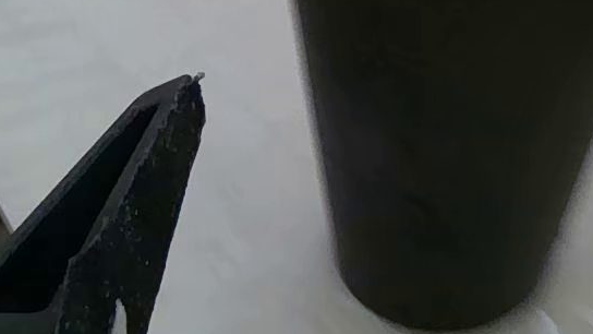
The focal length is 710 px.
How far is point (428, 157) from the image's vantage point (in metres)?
0.15

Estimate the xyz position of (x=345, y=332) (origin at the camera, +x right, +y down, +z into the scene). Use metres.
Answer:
(0.014, 0.044, 0.194)

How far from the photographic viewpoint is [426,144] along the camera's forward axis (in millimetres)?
146

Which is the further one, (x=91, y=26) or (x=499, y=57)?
(x=91, y=26)

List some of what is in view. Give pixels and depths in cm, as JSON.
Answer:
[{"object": "cup", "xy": [461, 55], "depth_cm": 12.7}]

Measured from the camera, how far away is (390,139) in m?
0.15

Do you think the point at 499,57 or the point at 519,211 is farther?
the point at 519,211

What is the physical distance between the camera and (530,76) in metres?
0.13

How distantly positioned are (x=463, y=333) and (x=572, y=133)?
0.07m

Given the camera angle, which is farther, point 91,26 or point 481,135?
point 91,26

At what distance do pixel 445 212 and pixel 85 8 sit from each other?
0.786ft

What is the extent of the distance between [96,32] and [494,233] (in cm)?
22.1

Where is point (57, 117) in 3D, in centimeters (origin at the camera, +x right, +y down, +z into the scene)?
(-8.7, -1.9, 27.6)

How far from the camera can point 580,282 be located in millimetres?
198

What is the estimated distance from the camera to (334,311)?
20.0 centimetres

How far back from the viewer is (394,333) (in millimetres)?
193

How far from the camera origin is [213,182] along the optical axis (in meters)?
0.24
